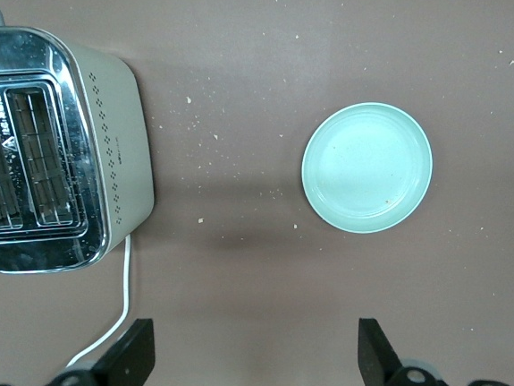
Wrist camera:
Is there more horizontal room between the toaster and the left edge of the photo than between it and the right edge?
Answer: no
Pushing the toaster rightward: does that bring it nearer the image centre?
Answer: yes
